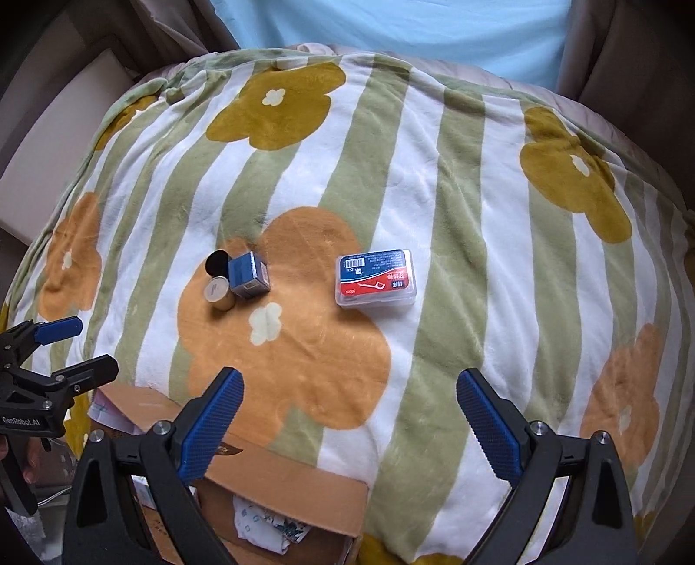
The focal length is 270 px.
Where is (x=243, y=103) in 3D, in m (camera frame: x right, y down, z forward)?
(-0.191, -0.355, 0.369)

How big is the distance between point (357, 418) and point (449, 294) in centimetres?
15.3

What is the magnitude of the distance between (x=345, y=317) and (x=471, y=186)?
9.09 inches

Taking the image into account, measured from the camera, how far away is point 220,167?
33.6cm

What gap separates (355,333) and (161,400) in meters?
0.24

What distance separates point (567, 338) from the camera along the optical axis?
0.22 m

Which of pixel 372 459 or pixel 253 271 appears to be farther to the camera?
pixel 253 271

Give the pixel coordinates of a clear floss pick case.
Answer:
(375,278)

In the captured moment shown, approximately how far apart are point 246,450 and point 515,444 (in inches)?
9.50

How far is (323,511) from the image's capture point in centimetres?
14.8

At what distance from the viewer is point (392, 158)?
32.0 centimetres

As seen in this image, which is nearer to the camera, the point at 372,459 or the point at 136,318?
the point at 372,459

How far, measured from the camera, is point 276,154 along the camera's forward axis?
1.086ft

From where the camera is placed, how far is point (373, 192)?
1.001ft

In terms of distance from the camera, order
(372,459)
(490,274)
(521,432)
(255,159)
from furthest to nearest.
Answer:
1. (255,159)
2. (490,274)
3. (372,459)
4. (521,432)

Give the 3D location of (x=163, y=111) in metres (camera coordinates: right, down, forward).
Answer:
(-0.407, -0.411, 0.377)

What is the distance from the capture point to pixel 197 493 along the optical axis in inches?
8.51

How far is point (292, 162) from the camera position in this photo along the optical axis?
0.32 m
